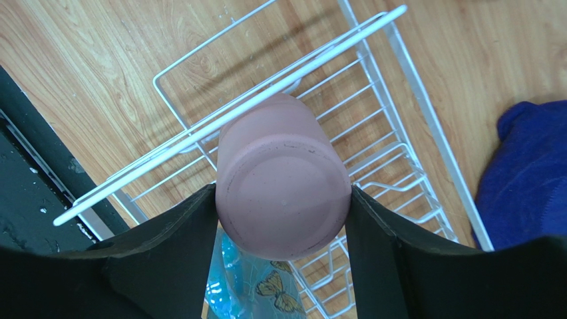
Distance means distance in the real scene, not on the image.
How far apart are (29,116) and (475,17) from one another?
1.594 feet

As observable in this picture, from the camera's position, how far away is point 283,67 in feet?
0.992

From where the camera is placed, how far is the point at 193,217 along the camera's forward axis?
105mm

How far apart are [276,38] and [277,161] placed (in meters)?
0.216

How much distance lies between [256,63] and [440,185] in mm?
273

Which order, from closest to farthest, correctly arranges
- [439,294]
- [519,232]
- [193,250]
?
[439,294], [193,250], [519,232]

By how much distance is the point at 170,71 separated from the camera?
0.288 metres

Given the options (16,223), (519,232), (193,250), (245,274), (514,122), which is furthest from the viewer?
(519,232)

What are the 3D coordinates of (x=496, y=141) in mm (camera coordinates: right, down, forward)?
(273, -21, 359)

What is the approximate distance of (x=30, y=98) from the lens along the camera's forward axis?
27.6cm

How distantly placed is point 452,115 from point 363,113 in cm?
11.5

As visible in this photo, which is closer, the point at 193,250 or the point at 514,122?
the point at 193,250

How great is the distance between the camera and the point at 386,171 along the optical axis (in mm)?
346

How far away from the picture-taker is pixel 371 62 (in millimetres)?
247

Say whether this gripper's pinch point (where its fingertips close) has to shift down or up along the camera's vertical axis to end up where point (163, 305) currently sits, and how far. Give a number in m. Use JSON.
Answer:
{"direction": "down", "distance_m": 0.024}

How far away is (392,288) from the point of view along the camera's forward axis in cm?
7.7

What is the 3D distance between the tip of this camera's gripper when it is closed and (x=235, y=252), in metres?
0.144

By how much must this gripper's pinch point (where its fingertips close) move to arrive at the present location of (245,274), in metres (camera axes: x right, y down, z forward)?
(-0.029, 0.083, 0.097)

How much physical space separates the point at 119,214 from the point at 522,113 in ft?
1.581

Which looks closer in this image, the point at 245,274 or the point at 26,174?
the point at 245,274

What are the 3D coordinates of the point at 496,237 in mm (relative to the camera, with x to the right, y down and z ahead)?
(278, 103, 365)

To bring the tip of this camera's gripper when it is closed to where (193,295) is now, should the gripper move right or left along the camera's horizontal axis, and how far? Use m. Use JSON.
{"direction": "left", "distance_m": 0.032}

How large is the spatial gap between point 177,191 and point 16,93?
180 mm

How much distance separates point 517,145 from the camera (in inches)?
13.11

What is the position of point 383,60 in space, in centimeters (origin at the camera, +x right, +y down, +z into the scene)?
(11.4, -10.7, 31.5)

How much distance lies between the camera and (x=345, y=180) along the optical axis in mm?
123

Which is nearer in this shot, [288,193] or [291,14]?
[288,193]
